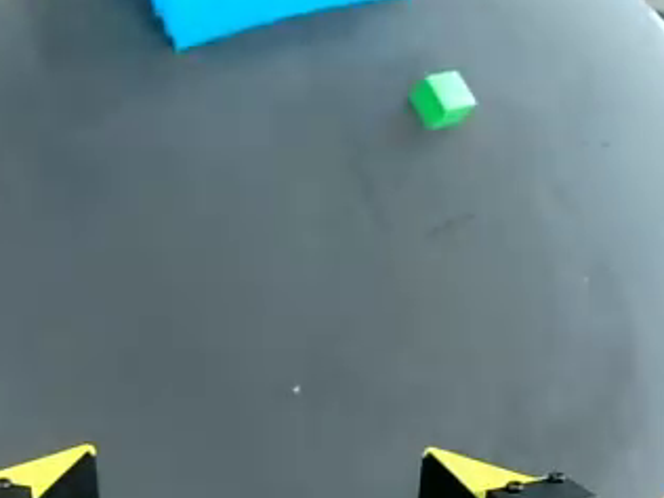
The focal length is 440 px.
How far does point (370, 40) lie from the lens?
32.6 cm

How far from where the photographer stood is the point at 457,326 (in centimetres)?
28.0

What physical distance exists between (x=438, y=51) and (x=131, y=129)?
0.820 ft

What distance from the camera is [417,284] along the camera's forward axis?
0.280 meters

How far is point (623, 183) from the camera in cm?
36.6

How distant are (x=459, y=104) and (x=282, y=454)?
0.256m

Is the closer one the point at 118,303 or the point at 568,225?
the point at 118,303

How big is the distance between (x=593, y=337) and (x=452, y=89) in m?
0.218

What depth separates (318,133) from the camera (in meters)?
0.291

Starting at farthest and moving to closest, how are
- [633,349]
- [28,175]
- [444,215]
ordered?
1. [633,349]
2. [444,215]
3. [28,175]

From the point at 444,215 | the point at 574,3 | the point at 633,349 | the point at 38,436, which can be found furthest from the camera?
the point at 574,3

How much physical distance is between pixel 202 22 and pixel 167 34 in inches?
1.47

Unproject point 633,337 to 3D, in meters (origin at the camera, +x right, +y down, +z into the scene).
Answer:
(0.272, 0.068, 0.323)

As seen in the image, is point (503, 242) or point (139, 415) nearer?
point (139, 415)

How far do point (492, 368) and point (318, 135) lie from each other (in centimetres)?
19.4

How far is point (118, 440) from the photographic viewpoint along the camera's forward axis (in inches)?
8.25

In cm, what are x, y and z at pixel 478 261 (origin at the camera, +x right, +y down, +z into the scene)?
(10.1, 0.7, 29.6)

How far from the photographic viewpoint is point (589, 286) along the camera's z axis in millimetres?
320

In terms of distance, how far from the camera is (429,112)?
0.306 metres

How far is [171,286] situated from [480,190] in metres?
0.223

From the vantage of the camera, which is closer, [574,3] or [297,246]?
[297,246]

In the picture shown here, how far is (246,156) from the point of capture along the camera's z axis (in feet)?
0.899

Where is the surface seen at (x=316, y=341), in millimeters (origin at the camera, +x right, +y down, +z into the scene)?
(-9, 54, 254)
